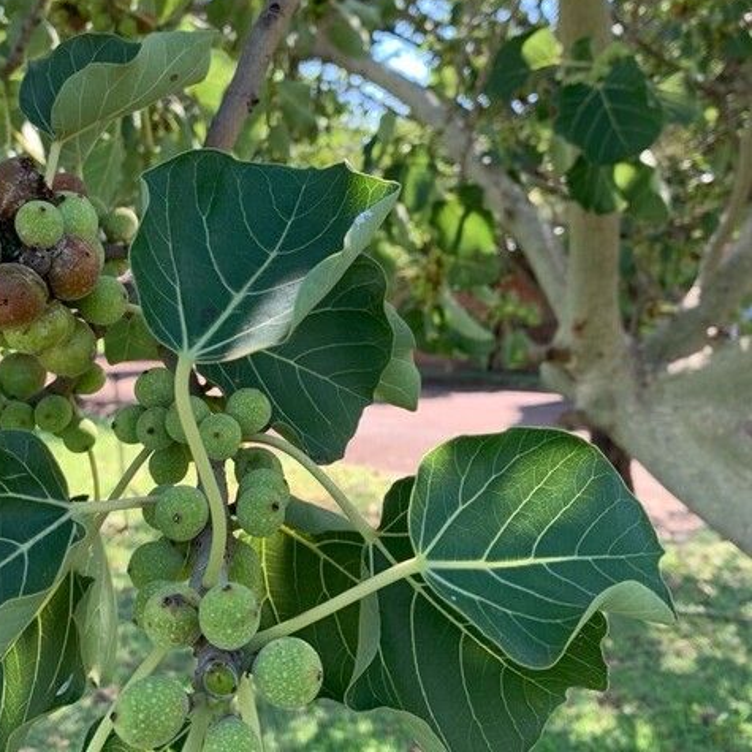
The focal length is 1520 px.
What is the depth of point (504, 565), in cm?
57.7
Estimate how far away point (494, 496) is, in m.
0.597
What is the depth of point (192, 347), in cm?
59.7
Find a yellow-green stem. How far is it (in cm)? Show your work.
Location: (203, 474)
Opposite edges: (179, 358), (219, 580)
Apparent span = √((219 − 179)² + (580 − 358)²) = 226 px
Real span ≈ 8.0 cm
Distance from the camera = focal length × real span / apparent span = 1520 × 8.0 / 226 = 53.8 cm
